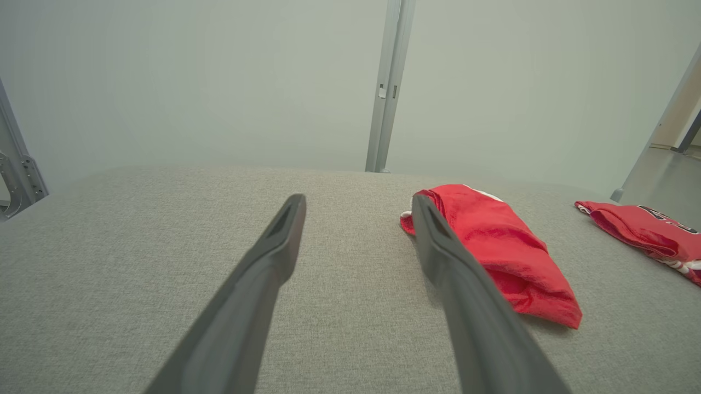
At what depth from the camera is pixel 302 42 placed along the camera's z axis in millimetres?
677

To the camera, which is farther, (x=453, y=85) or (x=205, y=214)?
(x=453, y=85)

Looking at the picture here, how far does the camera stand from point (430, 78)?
0.76 m

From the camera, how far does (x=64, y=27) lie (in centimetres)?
59.7

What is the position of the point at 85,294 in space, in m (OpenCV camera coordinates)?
(-0.234, 0.094, 0.223)

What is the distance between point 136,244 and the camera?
0.28m

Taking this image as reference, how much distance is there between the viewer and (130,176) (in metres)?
0.42

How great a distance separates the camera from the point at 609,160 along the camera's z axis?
940 mm

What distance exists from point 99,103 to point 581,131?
1.47 meters

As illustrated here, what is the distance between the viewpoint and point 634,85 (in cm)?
81.3

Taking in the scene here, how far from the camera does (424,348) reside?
8.61 inches

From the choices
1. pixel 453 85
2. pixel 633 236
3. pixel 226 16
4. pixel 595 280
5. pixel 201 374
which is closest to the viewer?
pixel 201 374

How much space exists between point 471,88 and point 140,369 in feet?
2.93

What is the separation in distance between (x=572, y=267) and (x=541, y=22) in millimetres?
727

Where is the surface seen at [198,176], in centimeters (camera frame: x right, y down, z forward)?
(-24.8, -1.9, 43.4)

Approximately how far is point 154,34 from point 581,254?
960mm

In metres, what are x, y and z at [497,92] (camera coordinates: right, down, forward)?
(0.443, -0.288, 0.793)

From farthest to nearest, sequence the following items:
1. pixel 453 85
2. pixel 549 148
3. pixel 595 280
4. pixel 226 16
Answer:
pixel 549 148, pixel 453 85, pixel 226 16, pixel 595 280

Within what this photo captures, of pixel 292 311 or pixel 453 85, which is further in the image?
pixel 453 85

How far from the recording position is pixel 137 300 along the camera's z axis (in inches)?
8.86

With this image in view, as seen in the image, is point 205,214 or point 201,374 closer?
point 201,374

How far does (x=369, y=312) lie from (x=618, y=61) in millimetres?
1094

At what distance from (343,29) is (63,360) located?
75.0 cm
